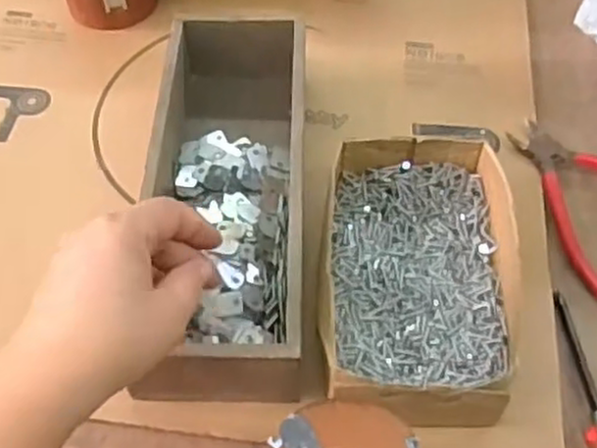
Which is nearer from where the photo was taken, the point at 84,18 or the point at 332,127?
the point at 332,127

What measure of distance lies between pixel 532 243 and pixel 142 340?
0.30 m

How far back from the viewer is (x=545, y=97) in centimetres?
60.4

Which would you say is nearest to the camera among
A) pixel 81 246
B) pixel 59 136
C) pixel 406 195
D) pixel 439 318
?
pixel 81 246

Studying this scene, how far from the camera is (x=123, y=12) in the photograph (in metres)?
0.61

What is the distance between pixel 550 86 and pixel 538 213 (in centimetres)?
14.6

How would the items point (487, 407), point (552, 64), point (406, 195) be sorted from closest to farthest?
point (487, 407) → point (406, 195) → point (552, 64)

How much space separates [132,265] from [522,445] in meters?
0.26

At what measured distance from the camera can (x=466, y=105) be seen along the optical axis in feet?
1.88

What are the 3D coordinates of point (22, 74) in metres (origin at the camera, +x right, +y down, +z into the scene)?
(-0.227, -0.122, 0.589)

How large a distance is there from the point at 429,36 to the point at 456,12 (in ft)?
0.15

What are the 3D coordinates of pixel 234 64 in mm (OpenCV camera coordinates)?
(-50, -126, 573)

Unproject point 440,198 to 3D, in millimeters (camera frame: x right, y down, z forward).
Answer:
(96, -17, 495)

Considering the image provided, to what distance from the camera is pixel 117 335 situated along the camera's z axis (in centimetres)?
28.8

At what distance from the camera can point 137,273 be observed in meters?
0.30

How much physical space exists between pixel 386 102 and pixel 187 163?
0.17 m

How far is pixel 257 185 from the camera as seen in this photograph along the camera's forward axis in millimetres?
505

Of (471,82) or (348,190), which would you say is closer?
(348,190)

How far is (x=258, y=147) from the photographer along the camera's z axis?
526 millimetres

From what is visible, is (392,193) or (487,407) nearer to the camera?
(487,407)

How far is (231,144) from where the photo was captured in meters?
0.53

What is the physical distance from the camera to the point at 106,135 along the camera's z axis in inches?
21.84

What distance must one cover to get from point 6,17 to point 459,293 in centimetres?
46.0
